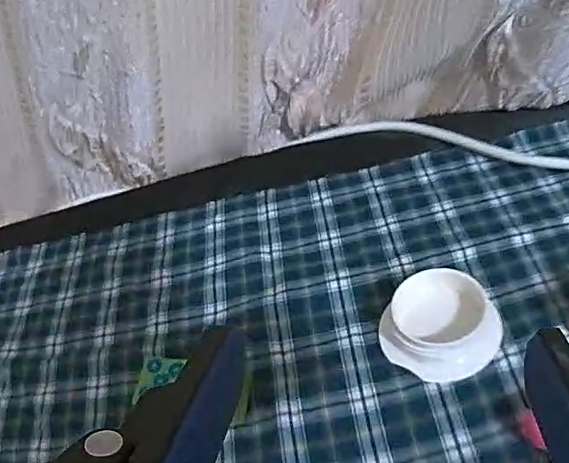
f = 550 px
Please tell me the depth of the point at (89, 395) as seen from the camera.
Answer:
11.9 inches
Say which is more distant from the camera: the point at (226, 279) or the point at (247, 451).
Answer:
The point at (226, 279)
Along the camera's optical axis, how much farther is the point at (246, 216) than the point at (471, 435)?
Answer:
5.9 inches
Distance from camera: which is greater, the point at (135, 461) or the point at (515, 385)?
Answer:
The point at (515, 385)
